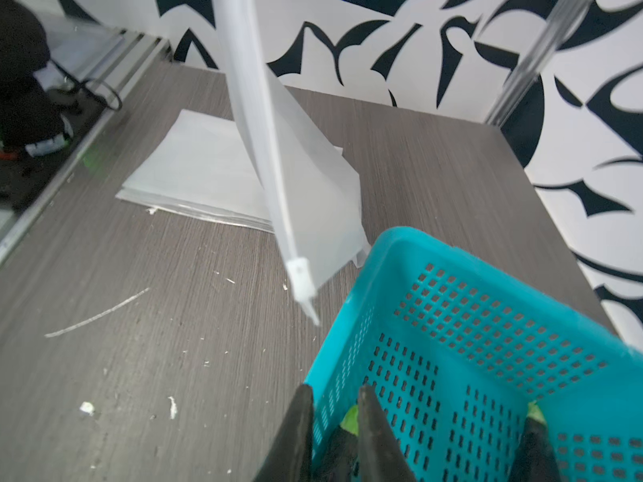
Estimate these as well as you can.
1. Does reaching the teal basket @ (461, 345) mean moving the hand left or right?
right
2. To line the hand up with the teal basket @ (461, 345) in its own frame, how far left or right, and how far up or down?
right: 0.118 m and down: 0.122 m
